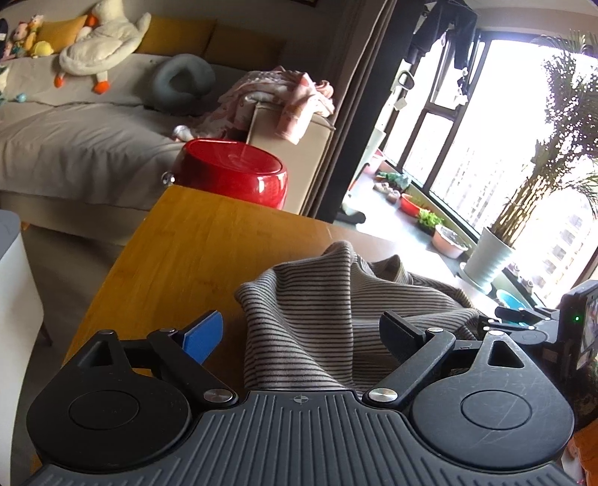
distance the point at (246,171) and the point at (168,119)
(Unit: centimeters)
I'd say 76.2 centimetres.
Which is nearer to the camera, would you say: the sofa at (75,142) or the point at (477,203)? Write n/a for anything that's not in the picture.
Looks like the sofa at (75,142).
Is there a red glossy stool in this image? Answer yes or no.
yes
